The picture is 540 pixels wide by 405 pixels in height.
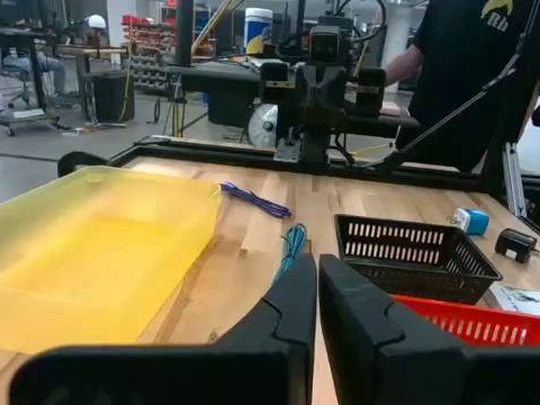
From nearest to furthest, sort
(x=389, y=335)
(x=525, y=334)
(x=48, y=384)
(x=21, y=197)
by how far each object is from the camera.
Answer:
(x=48, y=384) → (x=389, y=335) → (x=525, y=334) → (x=21, y=197)

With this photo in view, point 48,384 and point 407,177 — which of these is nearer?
point 48,384

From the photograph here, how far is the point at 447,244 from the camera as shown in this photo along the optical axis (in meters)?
0.45

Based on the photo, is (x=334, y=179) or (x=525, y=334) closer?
(x=525, y=334)

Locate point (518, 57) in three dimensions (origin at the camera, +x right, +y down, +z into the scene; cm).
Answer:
(44.4, -25.9, 63.0)

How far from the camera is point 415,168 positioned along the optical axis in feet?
2.43

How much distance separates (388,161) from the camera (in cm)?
72.3

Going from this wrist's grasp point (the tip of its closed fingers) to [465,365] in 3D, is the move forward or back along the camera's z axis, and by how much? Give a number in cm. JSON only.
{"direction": "back", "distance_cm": 7.4}

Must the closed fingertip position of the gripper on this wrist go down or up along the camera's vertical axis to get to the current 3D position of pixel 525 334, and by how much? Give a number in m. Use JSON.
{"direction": "down", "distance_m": 0.085}

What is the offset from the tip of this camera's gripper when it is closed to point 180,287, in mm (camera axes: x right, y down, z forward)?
(-102, 64, 253)

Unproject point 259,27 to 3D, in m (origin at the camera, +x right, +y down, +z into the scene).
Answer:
(-0.039, -0.665, 1.389)

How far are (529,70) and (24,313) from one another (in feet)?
2.63

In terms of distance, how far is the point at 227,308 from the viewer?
1.108ft

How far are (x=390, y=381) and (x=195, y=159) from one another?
0.73 metres

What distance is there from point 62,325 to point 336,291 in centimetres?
26.9

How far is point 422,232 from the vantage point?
455mm

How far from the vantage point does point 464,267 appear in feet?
1.36

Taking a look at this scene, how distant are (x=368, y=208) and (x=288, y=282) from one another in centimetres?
52.9

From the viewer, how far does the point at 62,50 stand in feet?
11.63

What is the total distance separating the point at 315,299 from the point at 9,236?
407 mm

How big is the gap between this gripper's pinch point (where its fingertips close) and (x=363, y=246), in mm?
375

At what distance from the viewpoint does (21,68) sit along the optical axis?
3.45 m

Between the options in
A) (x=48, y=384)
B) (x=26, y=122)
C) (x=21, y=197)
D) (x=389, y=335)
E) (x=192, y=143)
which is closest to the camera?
(x=48, y=384)

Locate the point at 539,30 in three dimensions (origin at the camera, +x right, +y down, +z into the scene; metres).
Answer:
(0.465, -0.296, 0.606)

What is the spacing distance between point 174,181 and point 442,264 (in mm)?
363

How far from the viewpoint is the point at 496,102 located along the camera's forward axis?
720mm

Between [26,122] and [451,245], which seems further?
[26,122]
